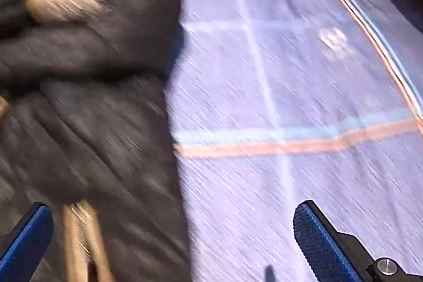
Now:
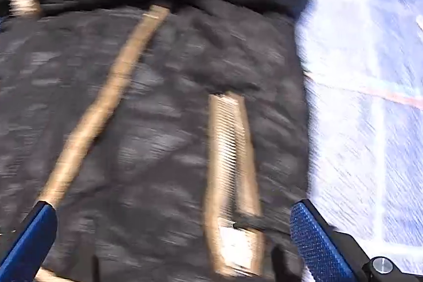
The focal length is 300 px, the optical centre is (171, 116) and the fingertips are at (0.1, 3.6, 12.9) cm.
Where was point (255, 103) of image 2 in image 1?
[111, 216]
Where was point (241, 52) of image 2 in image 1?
[88, 150]
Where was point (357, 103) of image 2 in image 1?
[255, 171]
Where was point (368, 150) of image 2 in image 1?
[277, 232]
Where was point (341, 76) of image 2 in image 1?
[230, 139]
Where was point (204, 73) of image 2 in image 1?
[52, 183]
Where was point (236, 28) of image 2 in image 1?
[81, 116]
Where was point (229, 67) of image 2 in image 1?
[76, 172]
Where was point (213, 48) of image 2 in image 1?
[58, 148]
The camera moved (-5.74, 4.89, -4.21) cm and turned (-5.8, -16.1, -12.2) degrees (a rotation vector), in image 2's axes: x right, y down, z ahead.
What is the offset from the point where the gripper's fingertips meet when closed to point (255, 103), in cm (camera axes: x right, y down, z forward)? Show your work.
Same point in image 1: (111, 216)
Lens distortion: small
Without the rotation = (111, 216) rotated by (5.8, 16.1, 12.2) degrees = (180, 176)
Disparity in x = 180 - 255 = -75 px
Pixels from centre = 180 - 171 = 9 px
Depth = (focal length × move right - pixels from centre × move ahead) / disparity = (300 × (-5.74) - 9 × (-4.21)) / (-75) = (-1722 - (-37.89)) / (-75) = -1684.11 / (-75) = 22.5 cm
Right of the camera = (x - centre x) × depth / focal length = (255 - 171) × 22.5 / 300 = 6.3 cm
Down from the camera = (y - centre y) × depth / focal length = (103 - 116) × 22.5 / 300 = -1.0 cm
Offset = (right, down, depth) - fingertips = (6.3, -1.0, 22.5) - (0.1, 3.6, 12.9) = (6.2, -4.6, 9.6) cm
If I closed now, would that point be between the fingertips? no
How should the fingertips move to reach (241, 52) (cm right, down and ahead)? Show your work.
Same point in image 1: (88, 150)
Lens distortion: small
Without the rotation = (88, 150) rotated by (5.8, 16.1, 12.2) degrees = (172, 110)
Disparity in x = 172 - 241 = -69 px
Pixels from centre = 172 - 171 = 1 px
Depth = (focal length × move right - pixels from centre × move ahead) / disparity = (300 × (-5.74) - 1 × (-4.21)) / (-69) = (-1722 - (-4.21)) / (-69) = -1717.79 / (-69) = 24.9 cm
Right of the camera ≈ 6.0 cm
Down from the camera ≈ -5.5 cm
Offset = (right, down, depth) - fingertips = (6.0, -5.5, 24.9) - (0.1, 3.6, 12.9) = (5.9, -9.1, 12.0) cm
If I closed now, would that point be between the fingertips? no
